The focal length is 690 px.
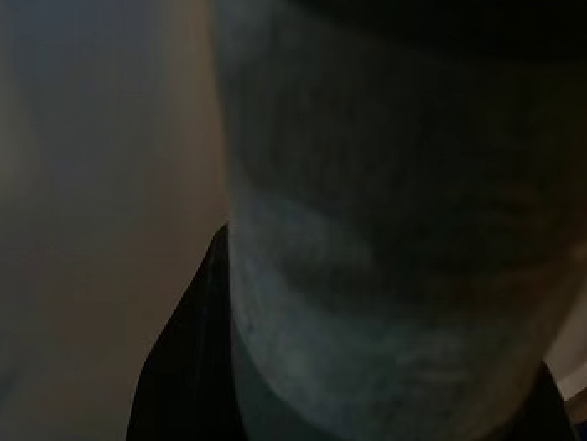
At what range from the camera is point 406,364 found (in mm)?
55

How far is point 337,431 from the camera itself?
0.191 ft

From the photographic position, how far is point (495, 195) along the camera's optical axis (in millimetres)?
45

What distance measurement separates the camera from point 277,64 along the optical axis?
0.046 metres

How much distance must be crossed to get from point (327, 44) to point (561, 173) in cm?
1.8

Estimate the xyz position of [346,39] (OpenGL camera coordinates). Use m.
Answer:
(0.003, 0.011, -0.042)

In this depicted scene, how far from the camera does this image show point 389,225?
0.158 feet

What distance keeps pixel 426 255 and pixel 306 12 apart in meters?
0.019

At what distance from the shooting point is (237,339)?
0.206ft

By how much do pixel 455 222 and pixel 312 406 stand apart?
21 mm

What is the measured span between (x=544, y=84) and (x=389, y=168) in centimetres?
1.1

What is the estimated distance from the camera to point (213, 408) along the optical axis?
0.067 meters

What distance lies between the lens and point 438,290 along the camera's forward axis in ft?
0.167

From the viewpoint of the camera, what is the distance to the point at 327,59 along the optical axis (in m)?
0.043

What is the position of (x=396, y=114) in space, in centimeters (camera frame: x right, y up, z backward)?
(0.7, 0.7, -4.3)

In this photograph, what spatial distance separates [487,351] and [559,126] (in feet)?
0.070

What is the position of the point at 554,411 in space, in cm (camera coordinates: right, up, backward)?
(2.6, -1.9, -6.9)

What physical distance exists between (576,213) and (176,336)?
1.67 inches
